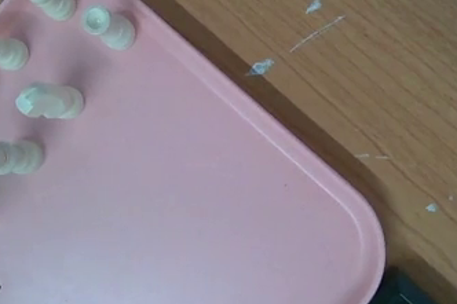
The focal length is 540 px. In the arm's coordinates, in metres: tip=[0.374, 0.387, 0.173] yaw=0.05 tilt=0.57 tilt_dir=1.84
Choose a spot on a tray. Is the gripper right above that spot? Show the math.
Tray: pixel (179, 257)
Spot straight below the gripper: (307, 203)
Gap right in the picture: about -0.060 m
Gap up in the picture: about -0.026 m
Picture right, in the arm's axes = (cos(yaw), sin(yaw)) = (cos(0.05), sin(0.05)) = (0.999, 0.050)
Picture up, in the arm's axes = (-sin(yaw), cos(yaw)) = (-0.050, 0.999)
Move = gap right * picture right + gap up * picture up = -0.060 * (0.999, 0.050) + (-0.026) * (-0.050, 0.999) = (-0.059, -0.029) m
Goal = tip + move = (0.374, 0.387) + (-0.059, -0.029) = (0.315, 0.358) m
Distance to move = sqrt((-0.059)^2 + (-0.029)^2) = 0.066 m
Lined up (within 0.02 m)? 0.066 >= 0.02, so no
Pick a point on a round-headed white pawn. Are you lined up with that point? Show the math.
Round-headed white pawn: pixel (109, 26)
Spot straight below the gripper: (307, 203)
Gap right in the picture: about -0.083 m
Gap up in the picture: about 0.077 m
Picture right, in the arm's axes = (cos(yaw), sin(yaw)) = (cos(0.05), sin(0.05)) = (0.999, 0.050)
Picture up, in the arm's axes = (-sin(yaw), cos(yaw)) = (-0.050, 0.999)
Move = gap right * picture right + gap up * picture up = -0.083 * (0.999, 0.050) + 0.077 * (-0.050, 0.999) = (-0.087, 0.073) m
Goal = tip + move = (0.374, 0.387) + (-0.087, 0.073) = (0.287, 0.460) m
Distance to move = sqrt((-0.087)^2 + 0.073^2) = 0.114 m
Lined up (within 0.02 m)? 0.114 >= 0.02, so no
